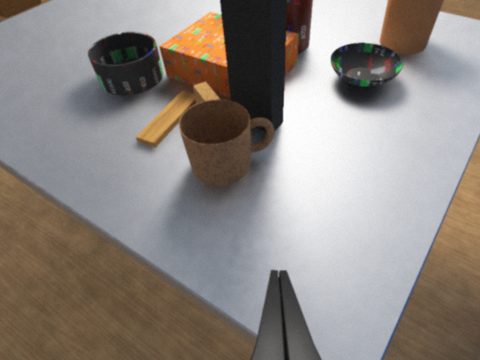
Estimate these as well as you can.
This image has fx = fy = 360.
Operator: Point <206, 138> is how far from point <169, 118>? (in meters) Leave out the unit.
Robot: 0.081
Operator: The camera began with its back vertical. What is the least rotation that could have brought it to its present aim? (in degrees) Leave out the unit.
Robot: 48
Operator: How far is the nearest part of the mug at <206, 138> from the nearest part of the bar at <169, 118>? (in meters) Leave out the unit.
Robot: 0.060
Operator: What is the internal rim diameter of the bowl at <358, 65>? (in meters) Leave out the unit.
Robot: 0.111
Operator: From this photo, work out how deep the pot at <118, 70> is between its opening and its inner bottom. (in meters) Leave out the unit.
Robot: 0.045
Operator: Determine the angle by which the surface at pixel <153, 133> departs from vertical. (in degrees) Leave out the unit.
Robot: 90
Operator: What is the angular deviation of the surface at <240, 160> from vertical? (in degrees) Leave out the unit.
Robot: 3
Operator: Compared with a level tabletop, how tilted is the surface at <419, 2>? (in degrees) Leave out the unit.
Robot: 89
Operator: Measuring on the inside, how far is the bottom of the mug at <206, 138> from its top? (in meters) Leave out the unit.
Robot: 0.068
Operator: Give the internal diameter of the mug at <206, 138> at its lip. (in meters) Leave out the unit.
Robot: 0.081
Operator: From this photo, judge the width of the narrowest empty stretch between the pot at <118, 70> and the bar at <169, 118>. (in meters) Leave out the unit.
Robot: 0.057
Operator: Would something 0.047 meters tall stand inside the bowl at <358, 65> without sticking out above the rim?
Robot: no
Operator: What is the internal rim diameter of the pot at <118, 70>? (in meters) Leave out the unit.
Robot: 0.100
